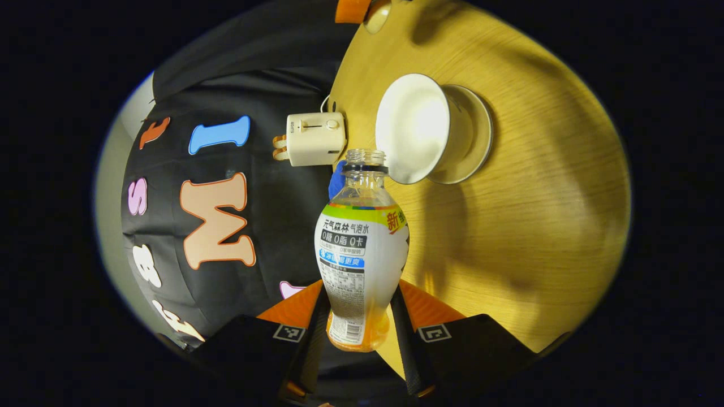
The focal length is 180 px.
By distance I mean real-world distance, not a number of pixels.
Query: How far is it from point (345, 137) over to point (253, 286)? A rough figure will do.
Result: 606 millimeters.
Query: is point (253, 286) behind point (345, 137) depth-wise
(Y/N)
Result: Y.
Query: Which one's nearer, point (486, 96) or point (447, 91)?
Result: Point (486, 96).
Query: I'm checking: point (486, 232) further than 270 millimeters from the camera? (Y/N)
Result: N.
